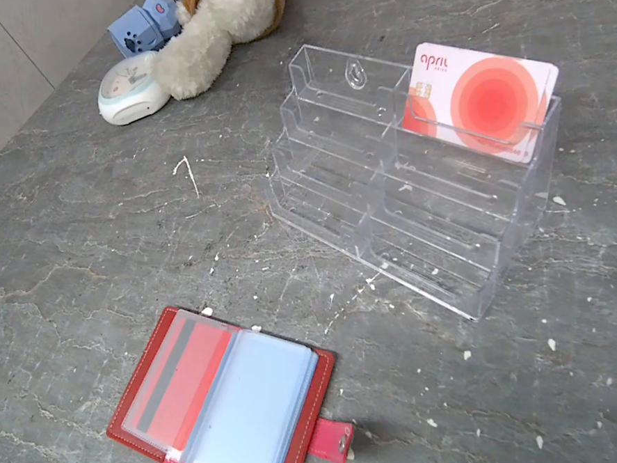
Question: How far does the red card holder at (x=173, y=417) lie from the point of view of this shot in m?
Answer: 0.347m

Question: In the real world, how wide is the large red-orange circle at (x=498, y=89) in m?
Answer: 0.047m

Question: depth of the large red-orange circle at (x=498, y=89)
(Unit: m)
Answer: 0.287m

